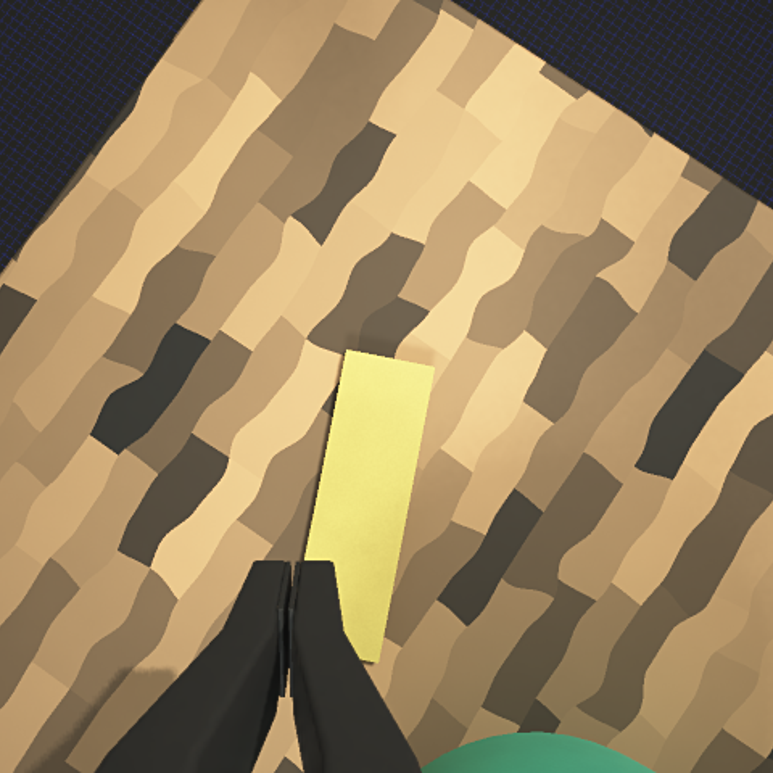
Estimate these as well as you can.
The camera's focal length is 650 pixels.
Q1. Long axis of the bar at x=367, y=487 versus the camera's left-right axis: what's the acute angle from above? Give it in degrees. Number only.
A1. 79

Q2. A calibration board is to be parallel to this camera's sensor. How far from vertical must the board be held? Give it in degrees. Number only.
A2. 85

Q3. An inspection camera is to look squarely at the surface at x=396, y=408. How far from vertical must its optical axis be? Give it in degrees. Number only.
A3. 0

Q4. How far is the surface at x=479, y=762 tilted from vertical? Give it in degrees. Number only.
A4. 12

